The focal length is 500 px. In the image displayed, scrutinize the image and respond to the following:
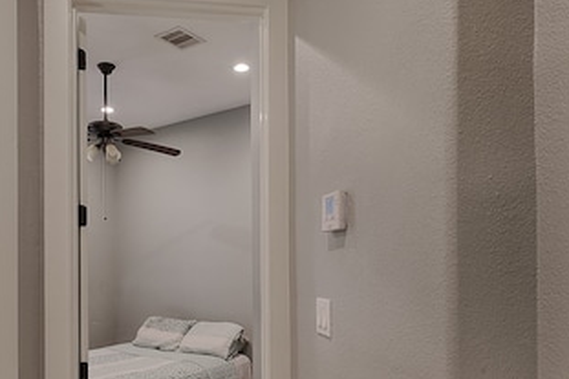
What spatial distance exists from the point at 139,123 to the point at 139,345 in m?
2.41

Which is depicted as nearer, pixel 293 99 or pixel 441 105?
pixel 441 105

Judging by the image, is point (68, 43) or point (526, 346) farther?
point (68, 43)

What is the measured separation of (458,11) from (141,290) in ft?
17.1

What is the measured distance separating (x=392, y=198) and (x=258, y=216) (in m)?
0.99

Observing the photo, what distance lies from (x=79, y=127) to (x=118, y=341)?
4.55 metres

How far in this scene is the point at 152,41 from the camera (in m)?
3.52

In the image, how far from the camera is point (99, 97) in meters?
4.65

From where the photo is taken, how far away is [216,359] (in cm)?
427

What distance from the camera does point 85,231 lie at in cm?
185

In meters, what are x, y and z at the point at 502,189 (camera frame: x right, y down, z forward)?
(0.38, 0.01, 0.97)

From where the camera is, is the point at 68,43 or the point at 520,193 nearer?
the point at 520,193

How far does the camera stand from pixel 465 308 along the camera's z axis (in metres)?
0.92

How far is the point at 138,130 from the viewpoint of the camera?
13.1 feet

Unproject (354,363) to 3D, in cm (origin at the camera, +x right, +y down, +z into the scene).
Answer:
(18, 46, 130)

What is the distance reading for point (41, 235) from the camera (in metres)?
1.70

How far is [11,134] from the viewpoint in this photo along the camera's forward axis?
165 cm

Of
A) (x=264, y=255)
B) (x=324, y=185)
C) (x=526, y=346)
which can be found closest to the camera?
(x=526, y=346)

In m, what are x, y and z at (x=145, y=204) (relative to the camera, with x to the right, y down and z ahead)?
(-1.65, 0.18, 5.72)

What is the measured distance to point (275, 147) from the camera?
1.96 meters

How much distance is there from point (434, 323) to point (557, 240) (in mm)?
246

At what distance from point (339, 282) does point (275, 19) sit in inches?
43.8

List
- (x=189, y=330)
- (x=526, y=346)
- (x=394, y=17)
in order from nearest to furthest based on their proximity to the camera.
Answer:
(x=526, y=346) < (x=394, y=17) < (x=189, y=330)
